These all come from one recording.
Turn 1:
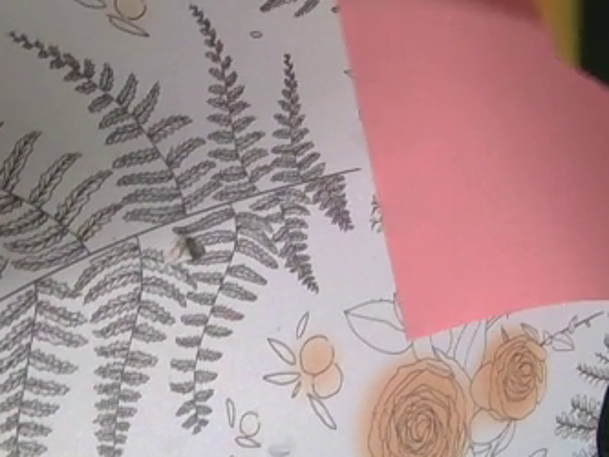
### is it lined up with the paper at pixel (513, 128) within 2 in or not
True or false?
False

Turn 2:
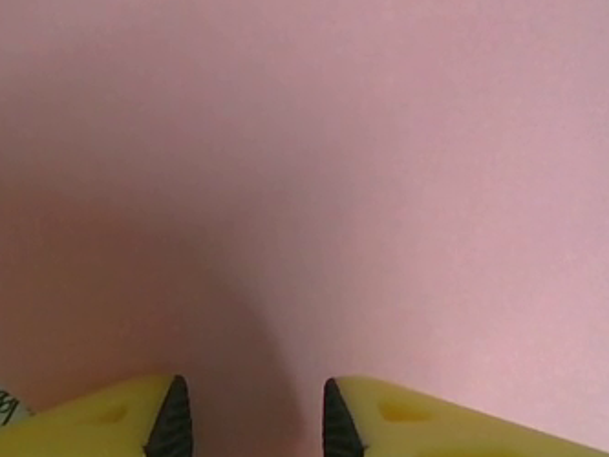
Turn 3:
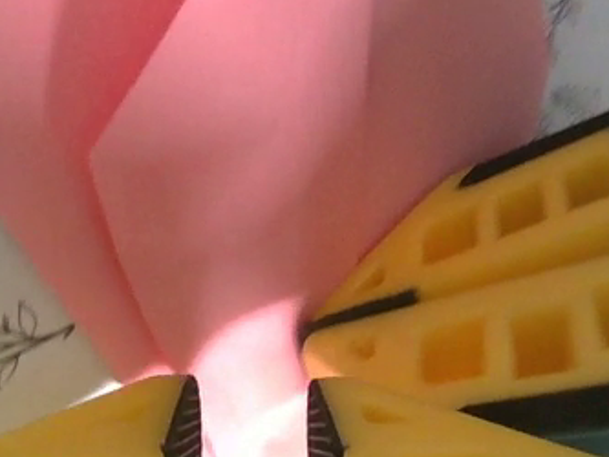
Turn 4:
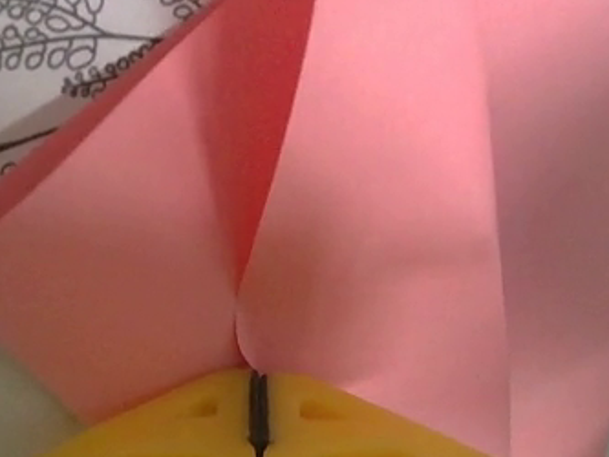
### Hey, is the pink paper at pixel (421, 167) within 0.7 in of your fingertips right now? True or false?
False

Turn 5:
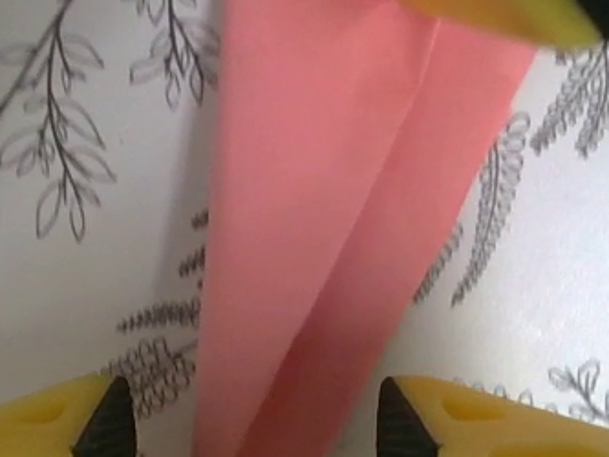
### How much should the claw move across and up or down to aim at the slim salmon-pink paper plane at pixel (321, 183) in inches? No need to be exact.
0 in to the right / 1 in up

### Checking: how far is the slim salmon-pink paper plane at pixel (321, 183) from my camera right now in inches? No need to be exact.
4 in

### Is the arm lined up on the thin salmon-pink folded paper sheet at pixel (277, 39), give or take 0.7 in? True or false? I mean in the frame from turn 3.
False

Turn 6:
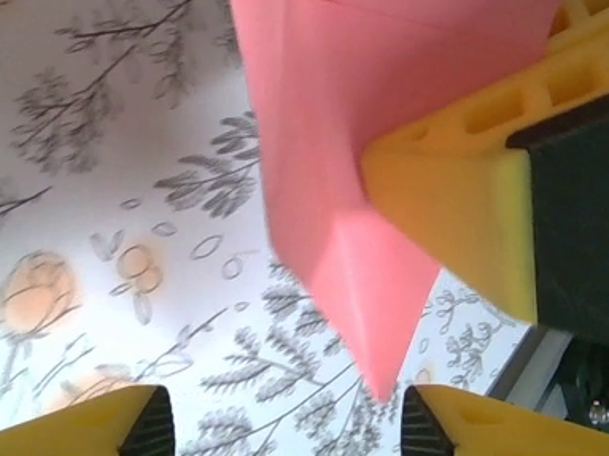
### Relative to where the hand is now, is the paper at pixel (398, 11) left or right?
Right

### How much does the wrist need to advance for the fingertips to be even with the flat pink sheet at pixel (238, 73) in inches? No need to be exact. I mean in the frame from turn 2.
1 in

